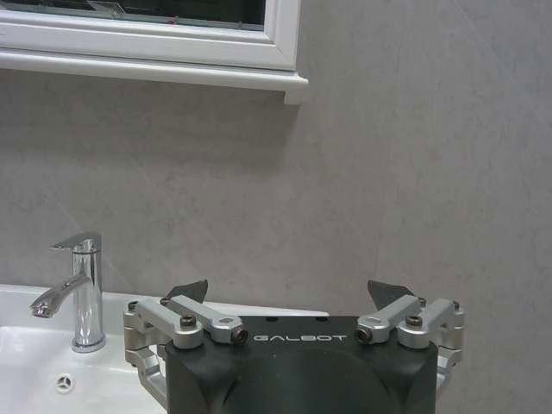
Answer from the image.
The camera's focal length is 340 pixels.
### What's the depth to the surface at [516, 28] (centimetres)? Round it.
57

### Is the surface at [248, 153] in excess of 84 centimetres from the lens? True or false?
False.

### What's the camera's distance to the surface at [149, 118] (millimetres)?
590

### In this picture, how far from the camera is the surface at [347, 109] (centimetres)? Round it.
59

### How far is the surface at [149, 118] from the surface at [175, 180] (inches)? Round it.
5

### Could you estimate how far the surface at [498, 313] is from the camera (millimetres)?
623

